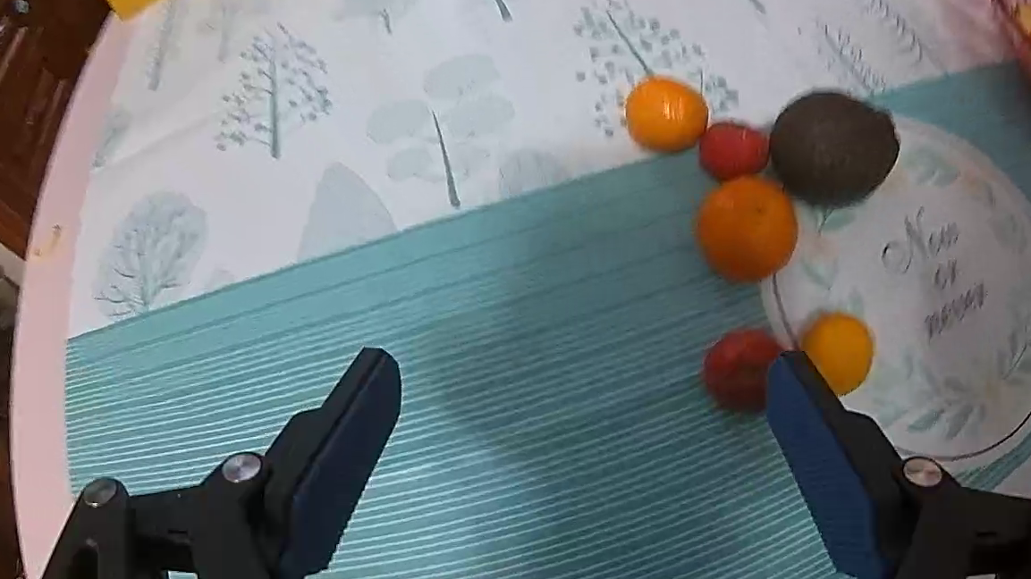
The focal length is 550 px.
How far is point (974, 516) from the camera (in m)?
0.059
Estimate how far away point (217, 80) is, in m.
0.328
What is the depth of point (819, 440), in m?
0.086
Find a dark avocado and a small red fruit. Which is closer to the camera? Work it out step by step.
Dark avocado: pixel (835, 146), depth ≈ 22.5 cm
Small red fruit: pixel (730, 150), depth ≈ 25.0 cm
Compare the depths: 22.5 < 25.0
Answer: dark avocado
